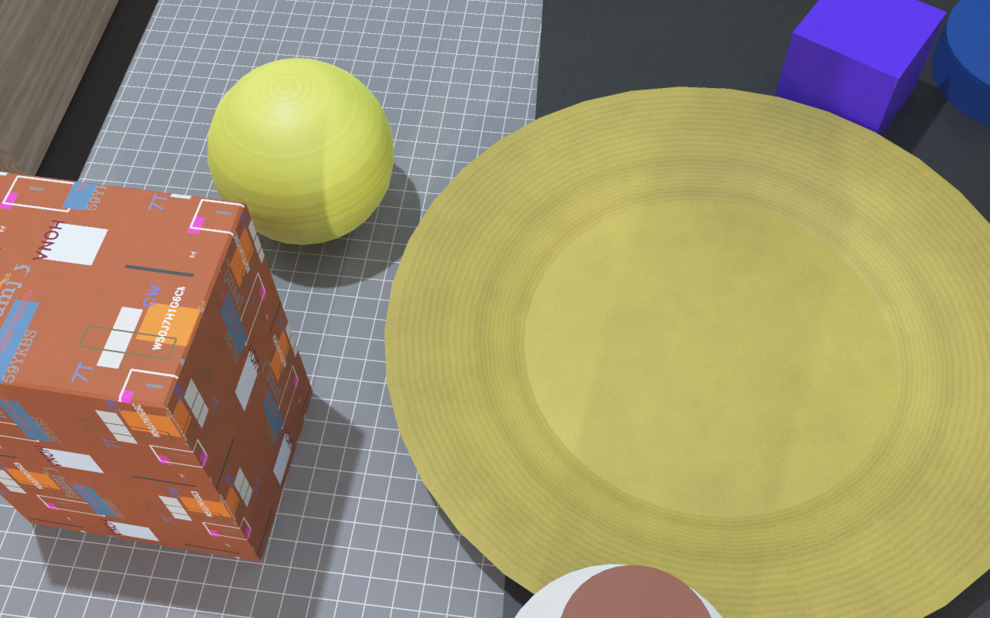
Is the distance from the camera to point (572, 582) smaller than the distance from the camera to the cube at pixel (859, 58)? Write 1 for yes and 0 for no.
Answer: 1
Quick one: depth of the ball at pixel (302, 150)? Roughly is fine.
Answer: 35cm
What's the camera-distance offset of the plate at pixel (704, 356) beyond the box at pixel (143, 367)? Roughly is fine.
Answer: 11cm
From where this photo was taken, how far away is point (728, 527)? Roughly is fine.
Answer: 33cm
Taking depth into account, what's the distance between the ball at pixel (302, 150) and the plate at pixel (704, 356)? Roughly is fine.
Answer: 15cm
